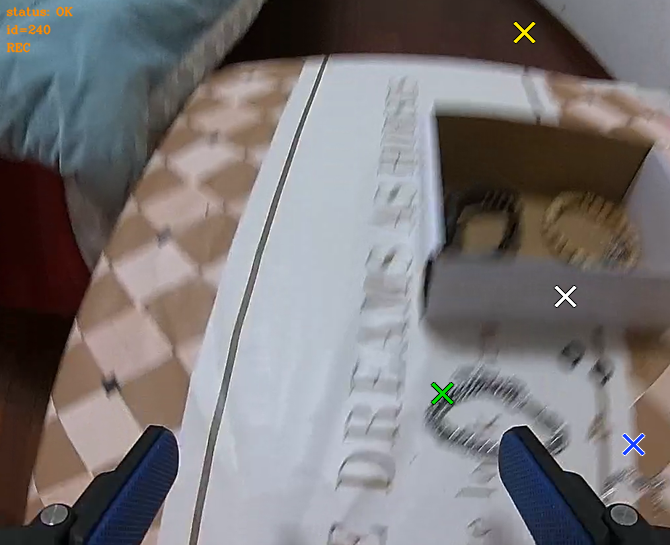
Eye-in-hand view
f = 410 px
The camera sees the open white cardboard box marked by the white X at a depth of 0.19 m.
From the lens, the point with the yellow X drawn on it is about 1.42 m away.
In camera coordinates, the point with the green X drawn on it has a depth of 0.21 m.
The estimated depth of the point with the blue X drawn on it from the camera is 0.18 m.
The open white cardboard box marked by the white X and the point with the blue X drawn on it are 0.10 m apart.
